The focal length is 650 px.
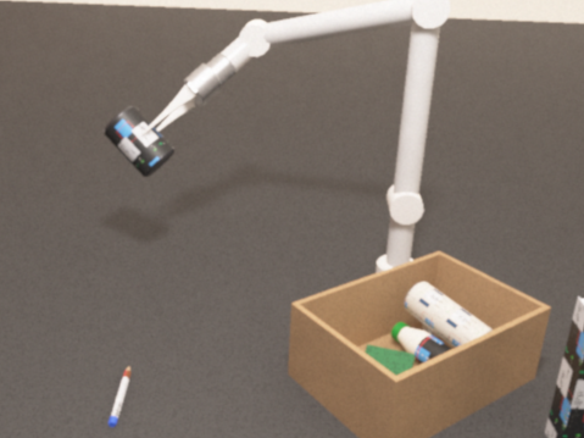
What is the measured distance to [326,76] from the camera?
2873 millimetres

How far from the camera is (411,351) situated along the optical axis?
3.226 feet

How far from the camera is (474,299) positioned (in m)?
1.028

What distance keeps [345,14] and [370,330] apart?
514 millimetres

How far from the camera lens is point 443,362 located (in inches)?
31.92

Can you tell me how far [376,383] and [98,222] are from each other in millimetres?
818

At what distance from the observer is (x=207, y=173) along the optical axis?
169.6 cm

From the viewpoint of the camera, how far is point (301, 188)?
5.343ft

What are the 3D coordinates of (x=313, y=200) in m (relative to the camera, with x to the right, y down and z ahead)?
(0.051, -0.044, 1.560)

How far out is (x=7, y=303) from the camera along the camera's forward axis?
1.085 metres

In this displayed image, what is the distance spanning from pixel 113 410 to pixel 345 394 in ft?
0.998

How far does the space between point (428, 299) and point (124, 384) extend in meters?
0.456

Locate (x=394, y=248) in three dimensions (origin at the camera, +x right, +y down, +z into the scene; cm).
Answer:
(18.3, 5.2, 118.4)

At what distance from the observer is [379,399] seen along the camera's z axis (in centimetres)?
79.5

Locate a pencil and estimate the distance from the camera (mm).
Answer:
[120, 398], 872 mm

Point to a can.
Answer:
(443, 315)
